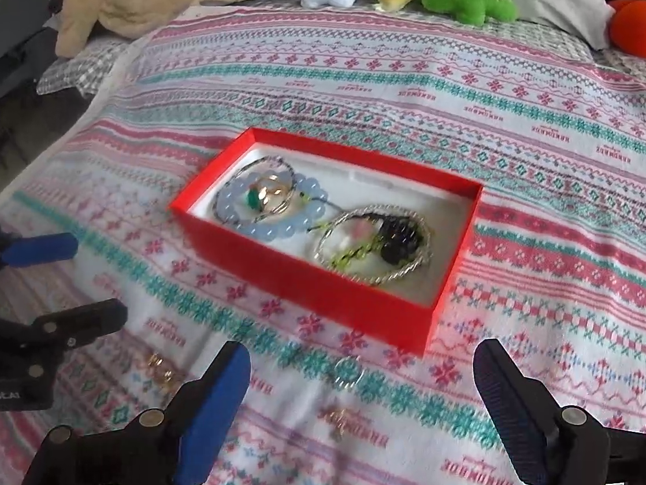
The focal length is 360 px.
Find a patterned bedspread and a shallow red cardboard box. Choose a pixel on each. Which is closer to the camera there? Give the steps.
Patterned bedspread: pixel (642, 260), depth ≈ 21.1 cm
Shallow red cardboard box: pixel (372, 310), depth ≈ 17.5 cm
Comparison: 17.5 < 21.1
Closer to the camera: shallow red cardboard box
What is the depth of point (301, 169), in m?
0.238
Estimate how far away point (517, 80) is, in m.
0.333
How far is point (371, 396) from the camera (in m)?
0.178
